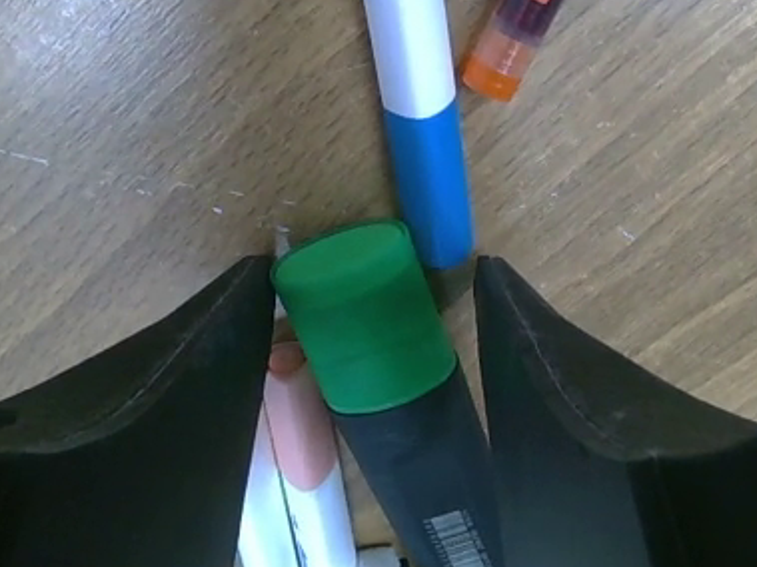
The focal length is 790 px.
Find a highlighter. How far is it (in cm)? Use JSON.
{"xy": [352, 290], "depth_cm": 13.6}
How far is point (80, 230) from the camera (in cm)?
14.5
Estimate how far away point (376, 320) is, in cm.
13.8
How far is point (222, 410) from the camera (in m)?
0.110
